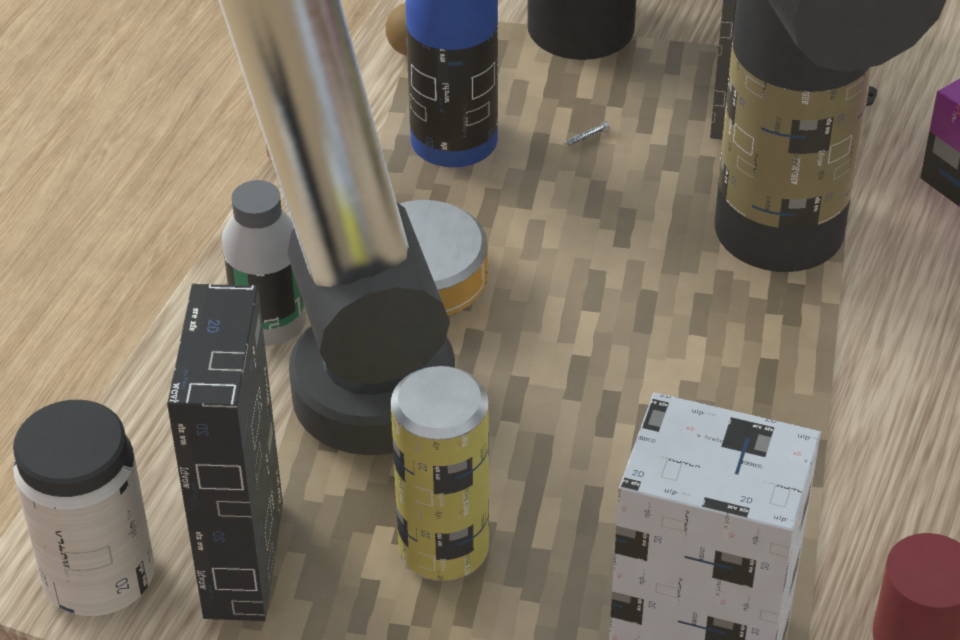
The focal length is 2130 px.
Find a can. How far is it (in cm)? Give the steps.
Pixel: (441, 472)
Edges: (395, 473), (488, 473)
Apparent size = 488 - 395 = 93 px
Actual size: about 5.2 cm
Distance = focal length * actual size / apparent size = 2130 * 5.2 / 93 = 119.1 cm
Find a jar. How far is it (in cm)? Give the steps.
Pixel: (83, 507)
Edges: (26, 522), (141, 493)
Apparent size = sqrt((141 - 26)^2 + (522 - 493)^2) = 119 px
Actual size: about 6.4 cm
Distance = focal length * actual size / apparent size = 2130 * 6.4 / 119 = 114.6 cm
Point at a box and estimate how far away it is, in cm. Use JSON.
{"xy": [227, 450], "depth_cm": 110.8}
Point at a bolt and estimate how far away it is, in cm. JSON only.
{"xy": [588, 134], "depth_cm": 149.9}
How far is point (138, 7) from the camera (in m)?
2.982
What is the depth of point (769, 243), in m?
1.394
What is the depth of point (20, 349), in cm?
252.8
